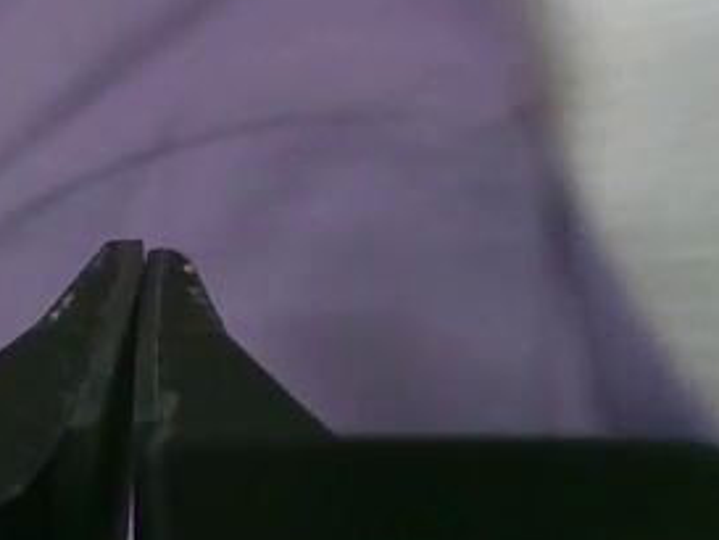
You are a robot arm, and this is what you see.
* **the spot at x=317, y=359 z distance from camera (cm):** 20.6
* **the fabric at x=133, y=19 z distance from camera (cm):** 21.1
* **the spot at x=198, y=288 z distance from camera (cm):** 12.7
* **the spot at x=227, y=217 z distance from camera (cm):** 20.9
